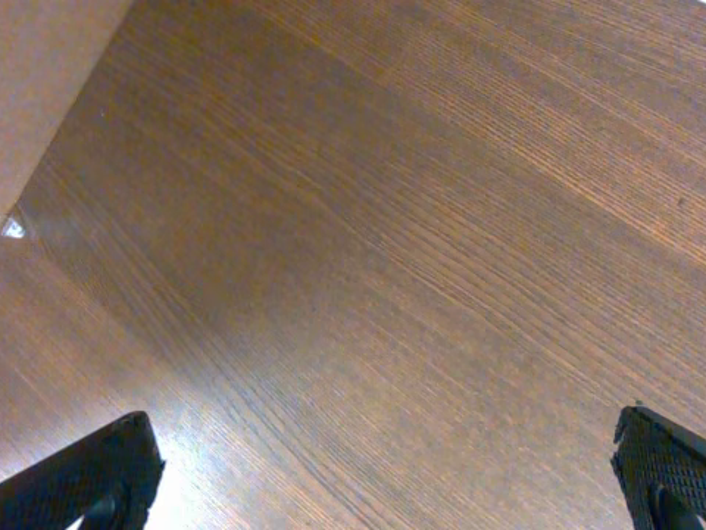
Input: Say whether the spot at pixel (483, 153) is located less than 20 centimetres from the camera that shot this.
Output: Nope.
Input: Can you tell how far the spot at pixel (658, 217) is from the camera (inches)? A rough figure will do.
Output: I'd say 12 inches.
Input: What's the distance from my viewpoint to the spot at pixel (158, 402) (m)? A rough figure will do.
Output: 0.40 metres or so.
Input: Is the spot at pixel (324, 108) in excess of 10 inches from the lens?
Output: Yep.
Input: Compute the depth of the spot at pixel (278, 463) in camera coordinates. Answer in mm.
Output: The depth is 360 millimetres.
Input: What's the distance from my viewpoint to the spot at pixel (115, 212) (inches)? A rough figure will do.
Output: 17 inches.
